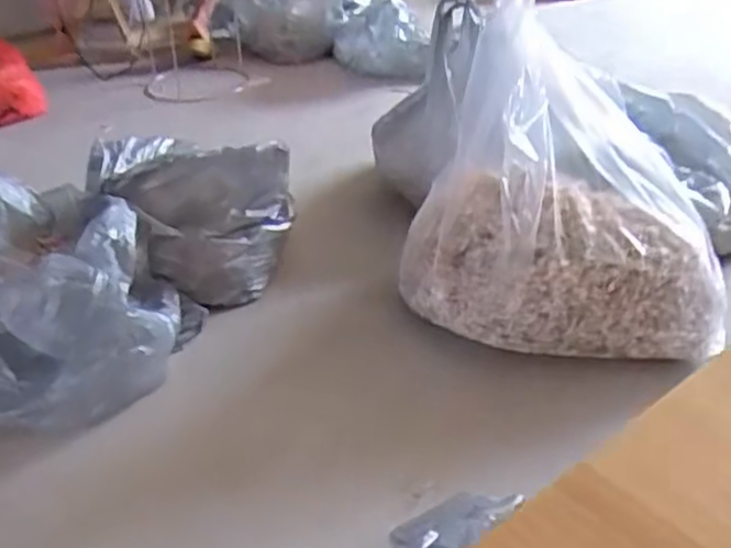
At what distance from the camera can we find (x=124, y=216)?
1.350 m

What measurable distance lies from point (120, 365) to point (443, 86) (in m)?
0.889

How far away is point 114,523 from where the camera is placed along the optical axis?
1115 millimetres

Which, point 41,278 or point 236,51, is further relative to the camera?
point 236,51

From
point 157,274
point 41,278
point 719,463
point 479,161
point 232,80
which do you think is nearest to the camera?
point 719,463

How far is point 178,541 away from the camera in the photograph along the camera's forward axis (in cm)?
109.6

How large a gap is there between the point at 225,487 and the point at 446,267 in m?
0.508

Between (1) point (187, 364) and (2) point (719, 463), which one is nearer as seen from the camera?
(2) point (719, 463)

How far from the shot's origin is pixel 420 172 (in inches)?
65.85

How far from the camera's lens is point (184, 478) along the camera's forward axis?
116.7 centimetres

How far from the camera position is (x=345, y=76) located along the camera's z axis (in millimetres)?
2398

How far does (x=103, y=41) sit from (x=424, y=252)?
1612mm

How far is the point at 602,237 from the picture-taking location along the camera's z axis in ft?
4.196

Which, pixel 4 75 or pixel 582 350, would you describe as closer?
pixel 582 350

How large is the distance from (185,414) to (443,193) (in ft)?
1.930

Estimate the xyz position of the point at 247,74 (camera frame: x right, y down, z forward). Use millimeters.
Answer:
(-361, -612, 2393)

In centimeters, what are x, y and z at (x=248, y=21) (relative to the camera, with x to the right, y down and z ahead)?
(-38.5, -83.4, 258.3)

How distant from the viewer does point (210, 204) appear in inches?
61.12

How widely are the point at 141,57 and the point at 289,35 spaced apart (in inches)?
19.11

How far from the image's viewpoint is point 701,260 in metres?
1.272

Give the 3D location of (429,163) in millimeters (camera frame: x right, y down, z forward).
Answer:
(132, -230, 1633)

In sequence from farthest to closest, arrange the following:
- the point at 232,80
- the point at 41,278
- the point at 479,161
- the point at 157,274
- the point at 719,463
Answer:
the point at 232,80, the point at 479,161, the point at 157,274, the point at 41,278, the point at 719,463

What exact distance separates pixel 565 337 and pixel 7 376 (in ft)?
2.869
